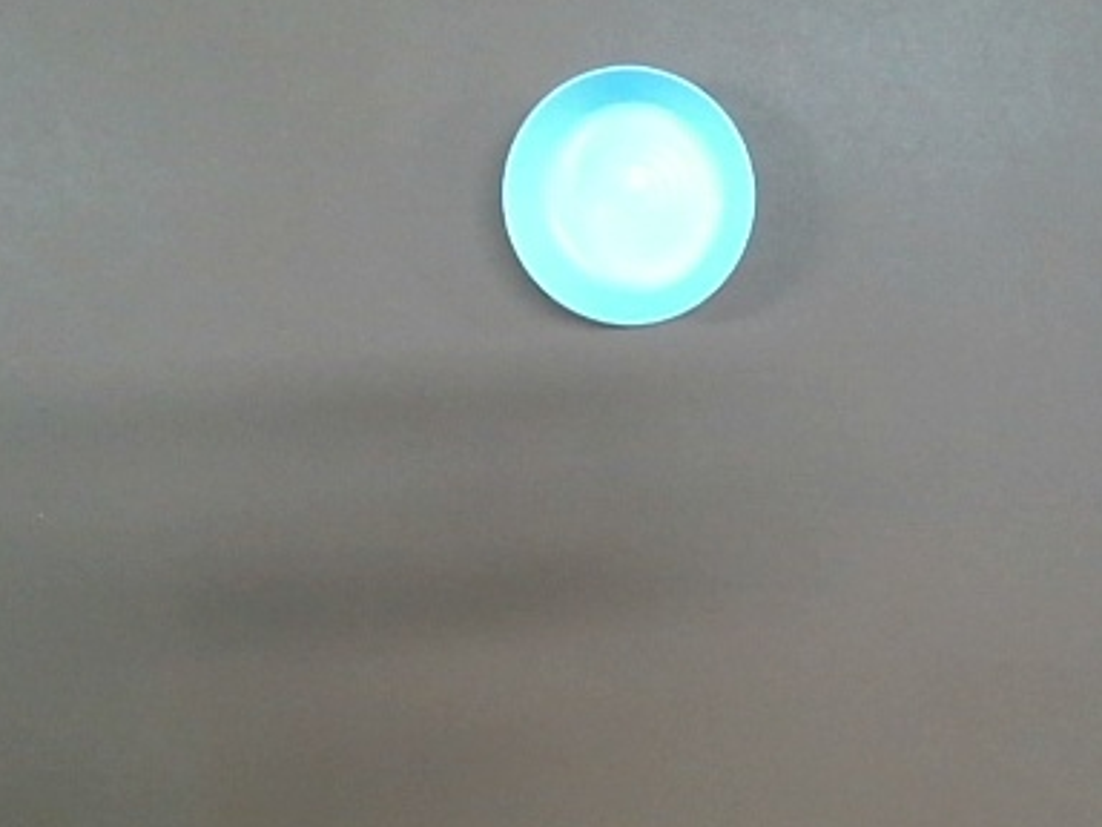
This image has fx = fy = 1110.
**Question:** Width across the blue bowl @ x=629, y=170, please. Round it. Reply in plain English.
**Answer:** The blue bowl @ x=629, y=170: about 12 cm.

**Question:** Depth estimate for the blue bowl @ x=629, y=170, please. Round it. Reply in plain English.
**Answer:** Approximately 57 cm.

